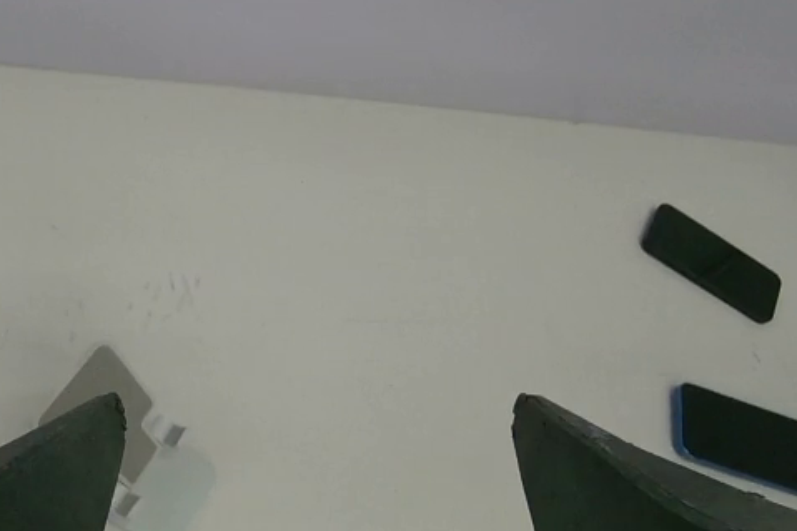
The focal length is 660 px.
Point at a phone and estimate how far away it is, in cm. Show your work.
Pixel: (678, 240)
Edges: (649, 223), (775, 304)
Apparent size = √((775 - 649)² + (304 - 223)²) = 150 px
Physical size ≈ 14.9 cm
Depth = focal length · physical size / apparent size = 660 · 14.9 / 150 = 65.6 cm
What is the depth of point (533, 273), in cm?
60.2
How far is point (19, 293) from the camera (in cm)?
48.5
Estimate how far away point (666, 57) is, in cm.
65.1
